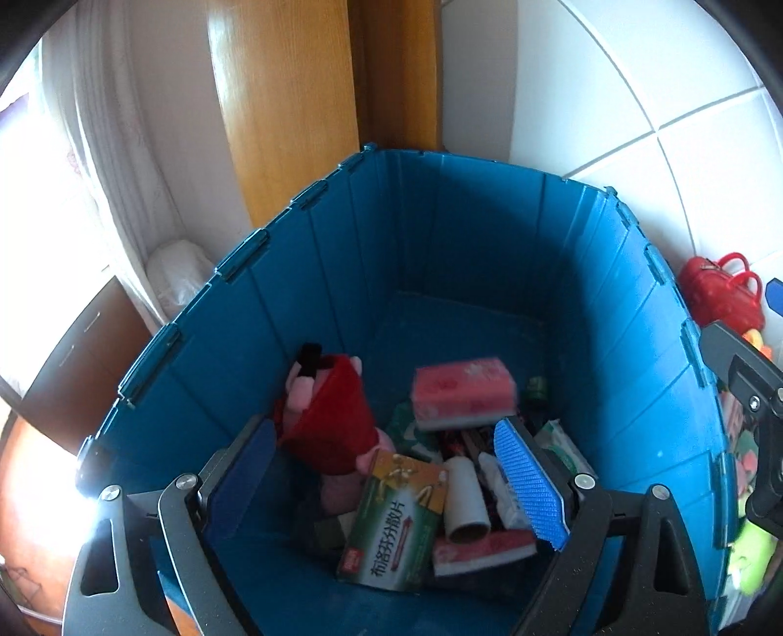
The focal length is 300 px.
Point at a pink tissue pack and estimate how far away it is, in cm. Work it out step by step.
Location: (463, 392)
Endpoints: (411, 403), (516, 386)
Size in the image = sqrt((516 - 411)**2 + (403 - 386)**2) = 106 px
Actual size ~ 12.5 cm
Depth = focal length * actual size / size in the image = 300 * 12.5 / 106 = 35.4 cm
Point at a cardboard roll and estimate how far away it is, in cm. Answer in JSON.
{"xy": [465, 504], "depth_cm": 26.3}
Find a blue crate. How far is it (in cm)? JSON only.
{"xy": [490, 255], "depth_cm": 50.0}
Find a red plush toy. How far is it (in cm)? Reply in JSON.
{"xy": [333, 416], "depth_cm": 26.2}
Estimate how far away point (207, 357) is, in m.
0.195
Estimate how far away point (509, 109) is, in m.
0.402
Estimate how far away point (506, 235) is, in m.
0.463
